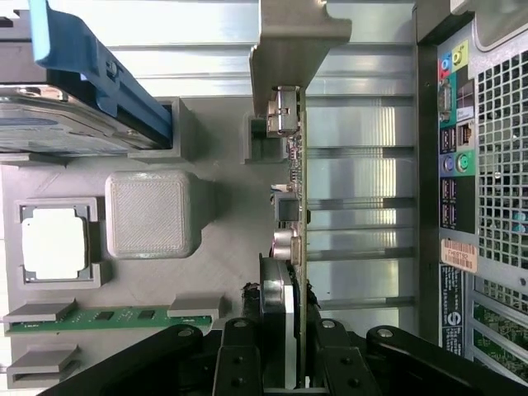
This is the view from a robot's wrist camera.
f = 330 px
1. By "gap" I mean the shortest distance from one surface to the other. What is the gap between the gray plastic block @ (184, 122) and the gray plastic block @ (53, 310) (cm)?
11.5 cm
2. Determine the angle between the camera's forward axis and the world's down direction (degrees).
4°
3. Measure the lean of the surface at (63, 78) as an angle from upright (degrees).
17°
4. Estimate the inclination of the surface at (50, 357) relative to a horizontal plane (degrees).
88°
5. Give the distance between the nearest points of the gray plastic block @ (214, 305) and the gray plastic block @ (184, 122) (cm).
9.7 cm
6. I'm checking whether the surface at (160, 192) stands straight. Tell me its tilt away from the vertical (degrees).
87°
